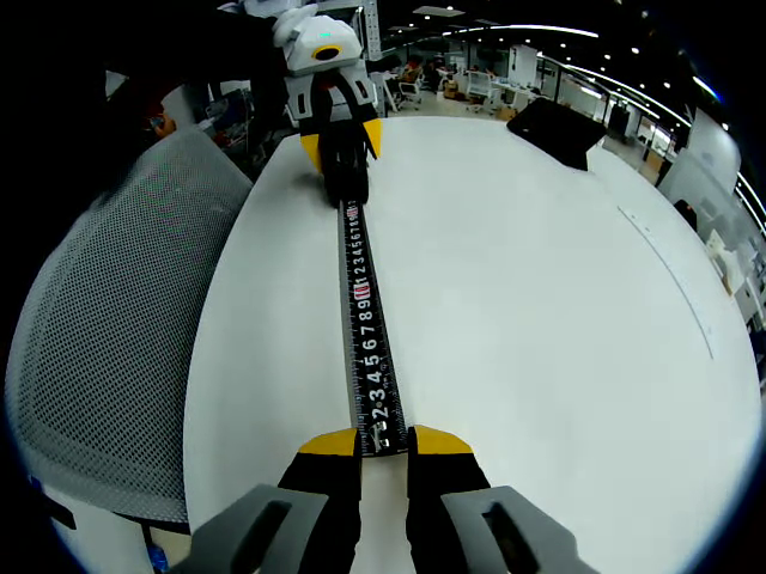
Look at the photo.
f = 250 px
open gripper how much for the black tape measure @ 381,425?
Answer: About 2.4cm.
